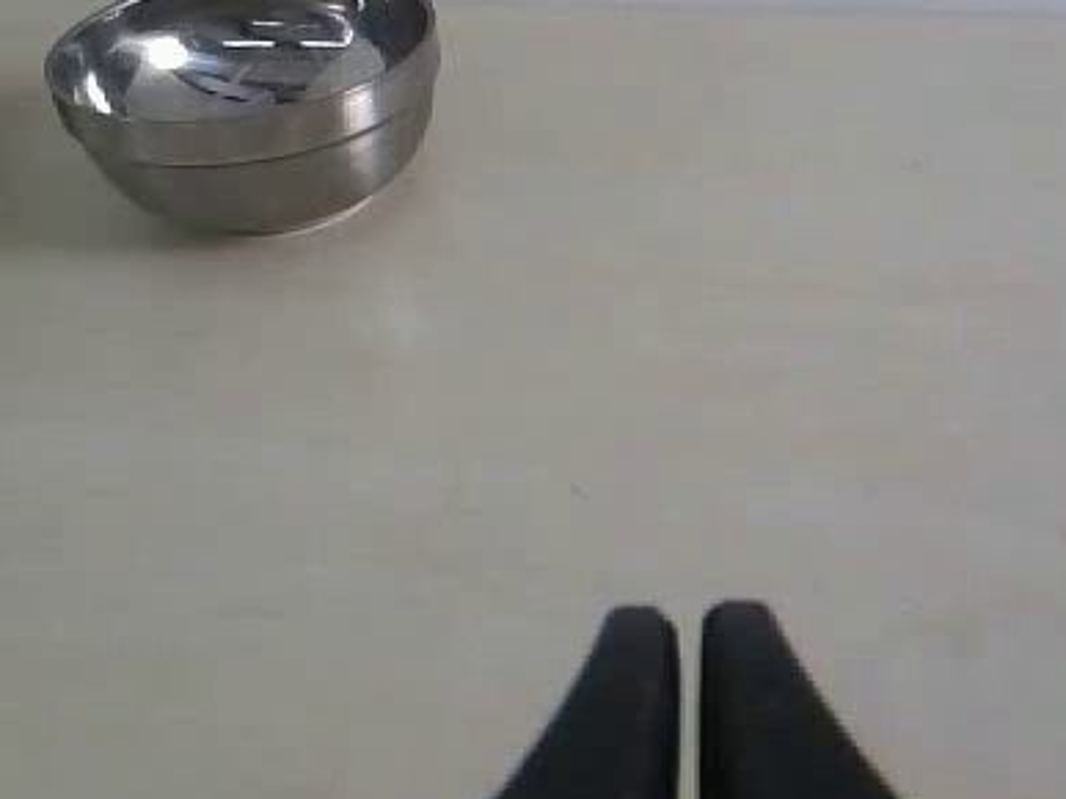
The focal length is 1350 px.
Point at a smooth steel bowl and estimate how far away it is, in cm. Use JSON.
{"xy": [191, 92], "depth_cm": 53.0}
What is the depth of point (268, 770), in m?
0.316
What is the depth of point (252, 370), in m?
0.441
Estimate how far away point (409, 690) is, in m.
0.333
